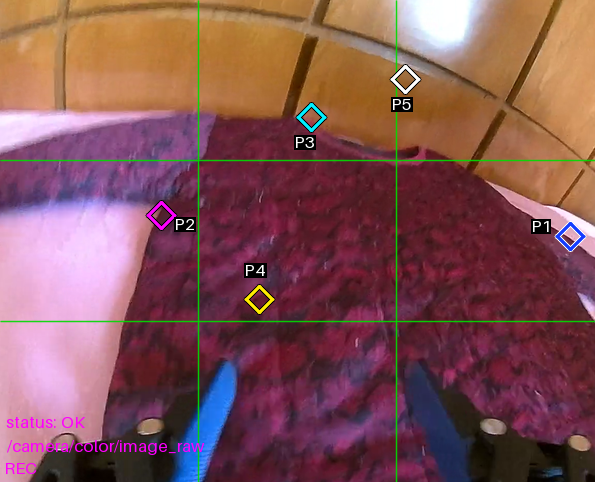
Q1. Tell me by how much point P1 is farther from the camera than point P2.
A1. 21cm

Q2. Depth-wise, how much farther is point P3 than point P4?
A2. 31cm

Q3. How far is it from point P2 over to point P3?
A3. 34cm

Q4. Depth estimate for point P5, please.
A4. 44cm

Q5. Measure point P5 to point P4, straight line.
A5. 44cm

